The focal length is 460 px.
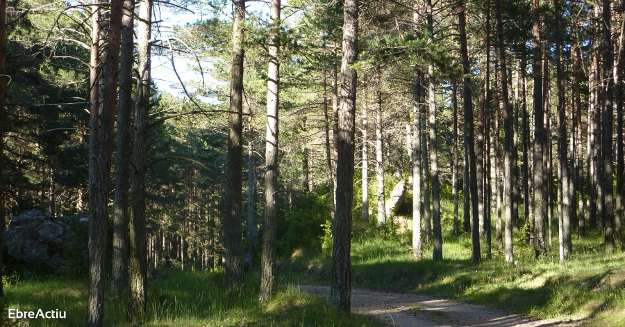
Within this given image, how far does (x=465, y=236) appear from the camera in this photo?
77.2 feet

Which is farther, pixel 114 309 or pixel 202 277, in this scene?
pixel 202 277

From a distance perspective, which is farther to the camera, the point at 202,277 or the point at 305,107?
the point at 305,107

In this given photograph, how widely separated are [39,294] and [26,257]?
494 cm

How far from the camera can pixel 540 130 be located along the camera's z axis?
14516mm

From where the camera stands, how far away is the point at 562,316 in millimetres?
9305

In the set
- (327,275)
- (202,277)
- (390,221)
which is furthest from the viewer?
(390,221)

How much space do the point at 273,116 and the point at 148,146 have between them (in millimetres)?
3143

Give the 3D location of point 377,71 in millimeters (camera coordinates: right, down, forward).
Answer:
(2617, -3709, 18344)

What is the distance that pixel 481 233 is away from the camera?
2259 centimetres

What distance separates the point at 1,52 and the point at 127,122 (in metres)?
2.72

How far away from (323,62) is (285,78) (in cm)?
668

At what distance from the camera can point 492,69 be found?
1759 centimetres

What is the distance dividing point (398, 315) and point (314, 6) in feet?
27.8

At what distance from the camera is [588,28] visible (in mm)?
14188

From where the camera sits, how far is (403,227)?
26.0 meters

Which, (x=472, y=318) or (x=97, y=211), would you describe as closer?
(x=97, y=211)

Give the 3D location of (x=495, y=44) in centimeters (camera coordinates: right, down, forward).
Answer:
(594, -387, 1478)

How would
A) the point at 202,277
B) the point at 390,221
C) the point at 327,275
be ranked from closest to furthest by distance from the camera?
the point at 202,277, the point at 327,275, the point at 390,221

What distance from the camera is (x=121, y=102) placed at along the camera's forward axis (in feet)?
33.0

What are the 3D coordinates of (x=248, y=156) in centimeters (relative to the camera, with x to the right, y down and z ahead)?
(-422, -48, 3020)

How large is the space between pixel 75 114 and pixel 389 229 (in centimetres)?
1736

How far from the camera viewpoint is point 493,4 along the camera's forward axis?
1577cm
